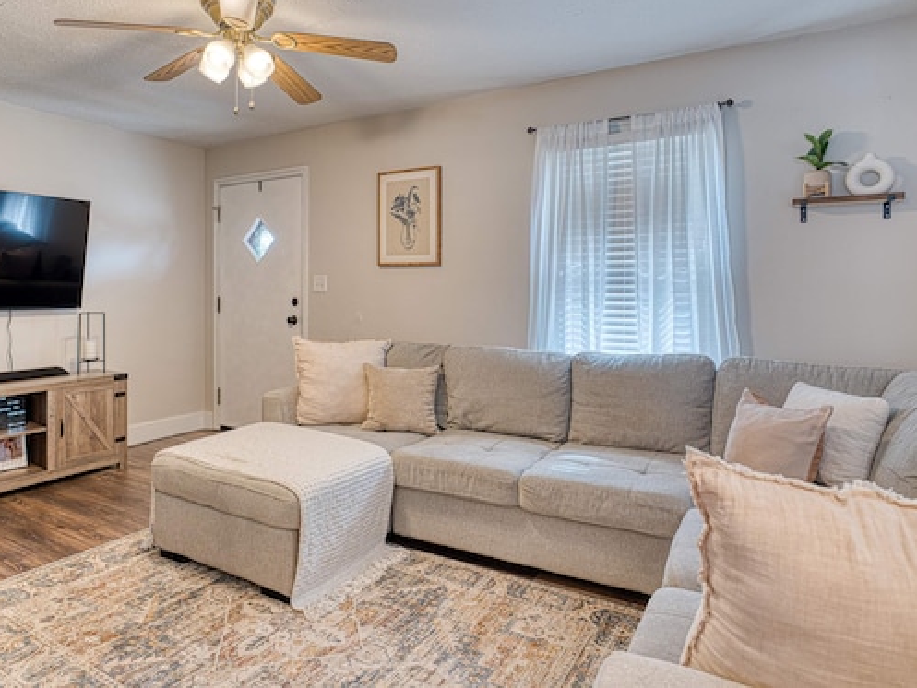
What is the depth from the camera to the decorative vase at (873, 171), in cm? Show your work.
Opposite edges: (845, 175), (895, 175)
Real span across the view ~ 22.1 cm
Apparent span = 895 - 845 = 50 px
Focal length ~ 570 px
Distance = focal length * real span / apparent span = 570 * 22.1 / 50 = 251.9 cm
